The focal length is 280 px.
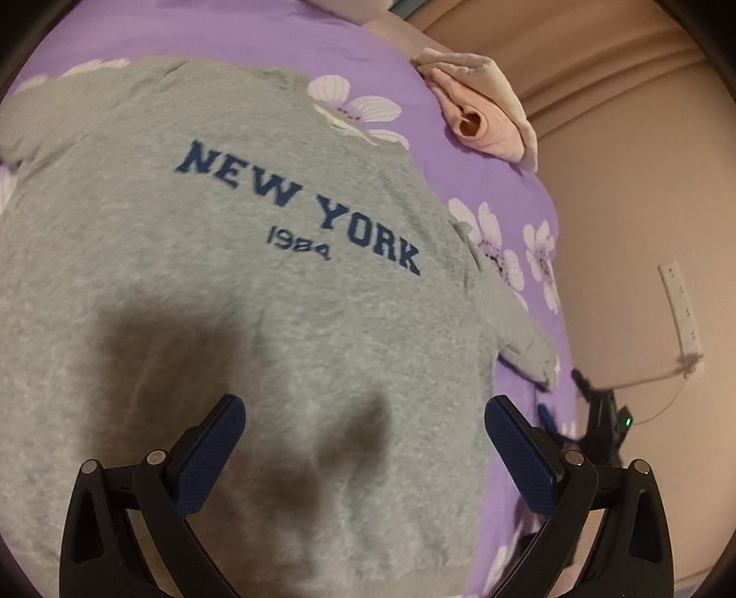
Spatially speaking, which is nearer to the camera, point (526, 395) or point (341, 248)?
point (341, 248)

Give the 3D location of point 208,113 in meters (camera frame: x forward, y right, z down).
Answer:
(0.160, -0.127, -0.163)

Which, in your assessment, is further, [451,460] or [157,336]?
[451,460]

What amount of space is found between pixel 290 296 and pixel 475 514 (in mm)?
256

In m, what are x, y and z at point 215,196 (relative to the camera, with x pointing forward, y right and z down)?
(0.150, -0.095, -0.076)

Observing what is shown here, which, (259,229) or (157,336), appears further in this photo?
(259,229)

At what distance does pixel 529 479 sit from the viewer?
0.218ft

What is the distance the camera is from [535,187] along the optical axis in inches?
22.45

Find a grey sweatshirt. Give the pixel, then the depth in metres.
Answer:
[258, 322], 0.138 metres

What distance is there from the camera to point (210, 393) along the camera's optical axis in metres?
0.112

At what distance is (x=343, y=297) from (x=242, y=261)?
69 millimetres

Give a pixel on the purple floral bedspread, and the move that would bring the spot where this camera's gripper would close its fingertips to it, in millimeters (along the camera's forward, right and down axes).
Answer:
(506, 193), offset (342, 275, -275)

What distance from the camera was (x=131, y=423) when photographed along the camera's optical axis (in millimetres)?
85

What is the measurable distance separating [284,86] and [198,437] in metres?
0.325

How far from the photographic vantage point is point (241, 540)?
0.090m

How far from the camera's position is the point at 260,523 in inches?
3.96

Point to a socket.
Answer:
(680,303)

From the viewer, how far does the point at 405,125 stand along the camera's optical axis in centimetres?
32.3

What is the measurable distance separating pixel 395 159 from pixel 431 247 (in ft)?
0.396

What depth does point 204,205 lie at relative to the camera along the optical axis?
14.3 centimetres
